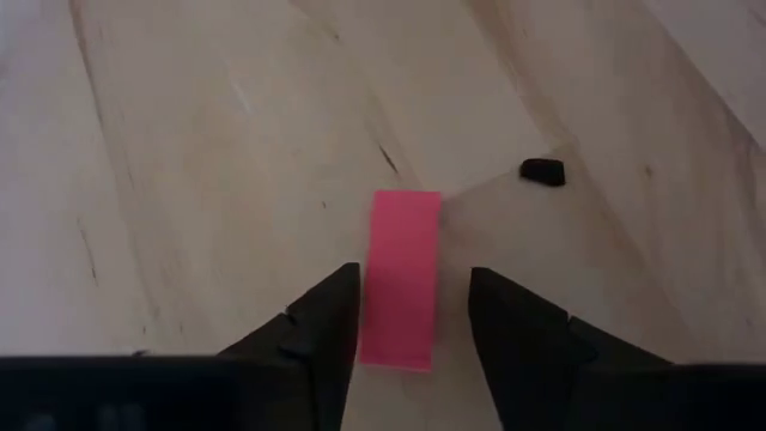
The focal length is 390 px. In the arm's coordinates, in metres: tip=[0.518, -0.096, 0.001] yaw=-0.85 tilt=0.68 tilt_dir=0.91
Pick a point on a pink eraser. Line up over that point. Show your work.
Pink eraser: at (401, 278)
Where the gripper would land: (421, 286)
Error right in the image ≈ -0.005 m
Error up in the image ≈ 0.002 m
Image right, in the arm's axes = (cos(yaw), sin(yaw)) = (cos(-0.85), sin(-0.85)) = (0.660, -0.751)
Image up, in the arm's axes = (-sin(yaw), cos(yaw)) = (0.751, 0.660)
Move = error right · image right + error up · image up = -0.005 · (0.660, -0.751) + 0.002 · (0.751, 0.660) = (-0.002, 0.005) m
Goal = tip + move = (0.518, -0.096) + (-0.002, 0.005) = (0.516, -0.091) m
Distance to move = √((-0.002)² + 0.005²) = 0.005 m
Lined up already (within 0.02 m)? 0.005 < 0.02, so yes
